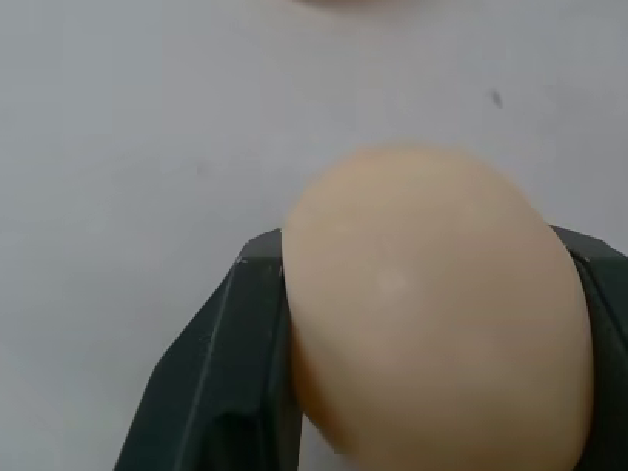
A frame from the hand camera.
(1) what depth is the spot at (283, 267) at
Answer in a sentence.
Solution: It's roughly 7.5cm from the lens.
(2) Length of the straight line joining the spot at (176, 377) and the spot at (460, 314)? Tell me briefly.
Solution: About 3.0cm apart.
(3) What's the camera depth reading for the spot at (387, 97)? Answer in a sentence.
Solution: Its depth is about 12.5cm.
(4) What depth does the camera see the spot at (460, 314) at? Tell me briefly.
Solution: Depth: 6.4cm.
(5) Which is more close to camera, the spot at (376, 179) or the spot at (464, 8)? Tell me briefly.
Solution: Should be the spot at (376, 179).
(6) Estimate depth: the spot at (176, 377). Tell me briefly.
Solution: Somewhere near 6.4cm.
